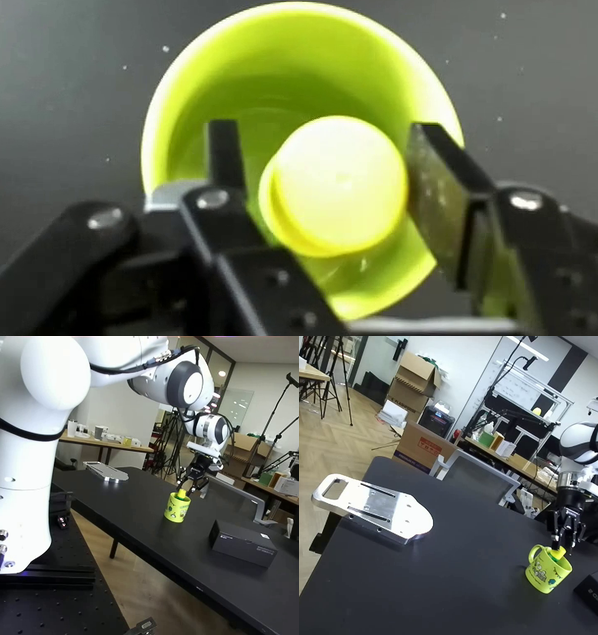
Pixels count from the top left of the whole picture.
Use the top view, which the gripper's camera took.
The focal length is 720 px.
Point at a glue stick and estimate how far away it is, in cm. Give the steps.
Position in the image: (341, 182)
Endpoints: (333, 116), (333, 258)
Apparent size = 258 - 116 = 142 px
Actual size ~ 3.1 cm
Depth = focal length * actual size / apparent size = 720 * 3.1 / 142 = 15.7 cm
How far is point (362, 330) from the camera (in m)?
0.094
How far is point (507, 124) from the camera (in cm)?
29.0
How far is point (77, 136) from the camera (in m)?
0.284
